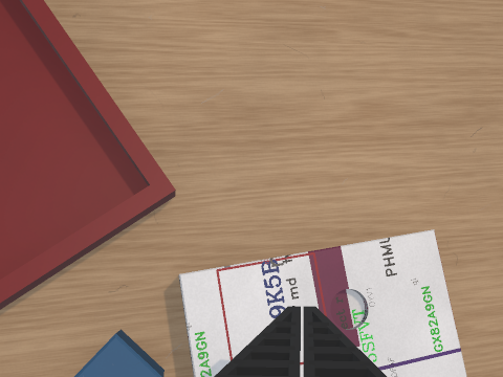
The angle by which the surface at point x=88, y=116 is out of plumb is 90 deg.
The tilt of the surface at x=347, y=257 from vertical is 90 deg.
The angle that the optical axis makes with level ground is 76 deg.
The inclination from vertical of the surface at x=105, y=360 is 90 deg.
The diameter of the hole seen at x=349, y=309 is 1.5 cm.
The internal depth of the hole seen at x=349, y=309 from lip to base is 0.4 cm.
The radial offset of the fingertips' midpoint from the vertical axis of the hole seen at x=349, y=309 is 2.9 cm.
